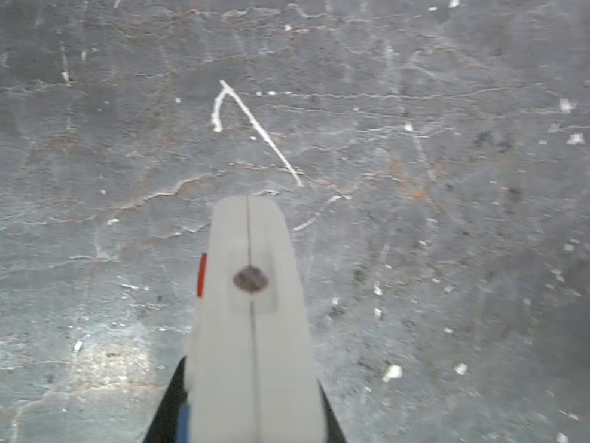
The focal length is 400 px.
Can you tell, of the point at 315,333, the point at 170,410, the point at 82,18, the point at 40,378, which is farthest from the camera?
the point at 315,333

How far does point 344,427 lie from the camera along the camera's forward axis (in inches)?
3.33

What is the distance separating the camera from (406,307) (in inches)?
10.72

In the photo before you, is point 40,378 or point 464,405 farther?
point 464,405

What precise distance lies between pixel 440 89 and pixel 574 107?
114 millimetres

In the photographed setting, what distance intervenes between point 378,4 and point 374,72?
37 millimetres

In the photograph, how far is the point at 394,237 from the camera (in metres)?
0.260

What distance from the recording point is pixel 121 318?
0.671 feet

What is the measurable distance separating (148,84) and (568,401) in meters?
0.360

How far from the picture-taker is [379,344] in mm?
269

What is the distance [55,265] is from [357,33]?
0.198 m

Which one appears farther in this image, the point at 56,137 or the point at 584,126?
the point at 584,126

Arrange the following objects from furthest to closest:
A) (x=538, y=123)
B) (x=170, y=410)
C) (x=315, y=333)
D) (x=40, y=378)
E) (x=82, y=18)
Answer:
(x=538, y=123)
(x=315, y=333)
(x=40, y=378)
(x=82, y=18)
(x=170, y=410)

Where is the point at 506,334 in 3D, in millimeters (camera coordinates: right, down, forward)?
(140, 68, 308)

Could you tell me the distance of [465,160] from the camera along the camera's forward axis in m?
0.271

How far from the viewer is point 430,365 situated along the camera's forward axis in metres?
0.288

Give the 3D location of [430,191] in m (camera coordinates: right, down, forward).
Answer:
(0.083, -0.019, 0.264)

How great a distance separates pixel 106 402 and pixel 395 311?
17.2 centimetres

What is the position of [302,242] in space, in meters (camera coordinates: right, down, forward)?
(0.003, 0.010, 0.236)

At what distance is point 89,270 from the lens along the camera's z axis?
0.636ft

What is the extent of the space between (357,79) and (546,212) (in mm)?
169

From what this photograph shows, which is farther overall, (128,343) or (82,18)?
(128,343)

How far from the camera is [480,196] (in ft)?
0.918
